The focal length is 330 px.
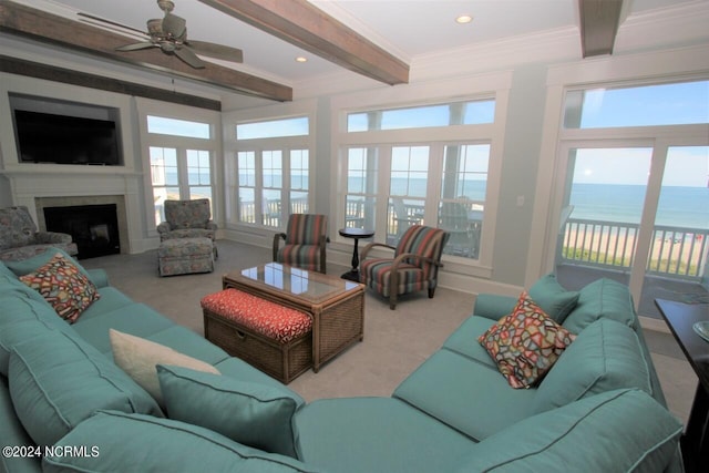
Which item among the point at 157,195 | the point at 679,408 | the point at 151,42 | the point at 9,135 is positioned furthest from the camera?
the point at 157,195

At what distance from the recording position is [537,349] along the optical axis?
1.56 m

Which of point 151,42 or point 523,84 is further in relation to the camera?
point 523,84

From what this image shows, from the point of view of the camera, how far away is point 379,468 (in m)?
1.10

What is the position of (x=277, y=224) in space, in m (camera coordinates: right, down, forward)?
(-1.48, -0.23, 6.32)

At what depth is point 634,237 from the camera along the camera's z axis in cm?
342

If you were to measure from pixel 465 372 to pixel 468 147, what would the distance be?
310cm

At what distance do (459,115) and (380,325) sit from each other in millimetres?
2709

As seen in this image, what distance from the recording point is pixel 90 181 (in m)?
5.05

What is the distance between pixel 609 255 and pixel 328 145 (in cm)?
418

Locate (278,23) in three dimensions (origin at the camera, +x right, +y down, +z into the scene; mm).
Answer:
(-587, -1646, 2535)

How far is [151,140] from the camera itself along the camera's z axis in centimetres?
559

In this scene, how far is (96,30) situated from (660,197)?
5782 millimetres

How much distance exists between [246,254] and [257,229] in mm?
837

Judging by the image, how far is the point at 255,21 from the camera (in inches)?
97.7

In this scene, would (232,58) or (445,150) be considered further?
(445,150)

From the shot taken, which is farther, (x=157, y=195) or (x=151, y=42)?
(x=157, y=195)

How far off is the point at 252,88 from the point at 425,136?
8.75ft

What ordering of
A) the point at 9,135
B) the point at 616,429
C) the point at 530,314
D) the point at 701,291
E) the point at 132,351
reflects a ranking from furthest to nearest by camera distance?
the point at 9,135, the point at 701,291, the point at 530,314, the point at 132,351, the point at 616,429

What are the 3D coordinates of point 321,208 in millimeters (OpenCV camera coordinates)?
(-538, -456, 5391)

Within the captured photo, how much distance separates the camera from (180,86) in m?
5.78

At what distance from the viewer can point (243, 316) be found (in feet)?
7.44

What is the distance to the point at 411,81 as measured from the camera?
4.15 meters
